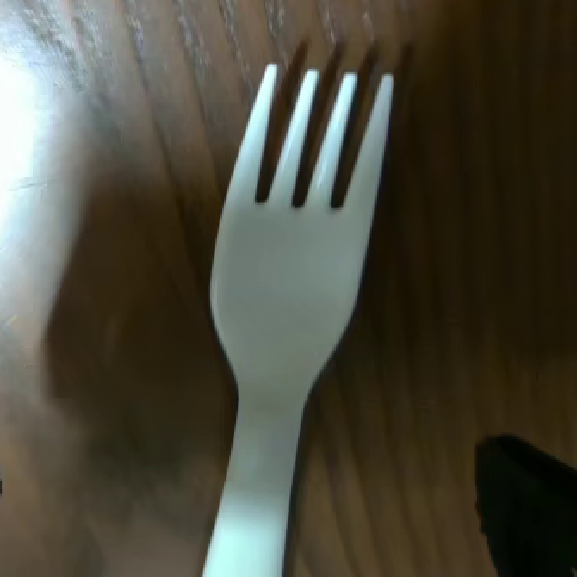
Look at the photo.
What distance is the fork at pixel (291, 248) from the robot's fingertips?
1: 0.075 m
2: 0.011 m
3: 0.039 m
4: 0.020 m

3

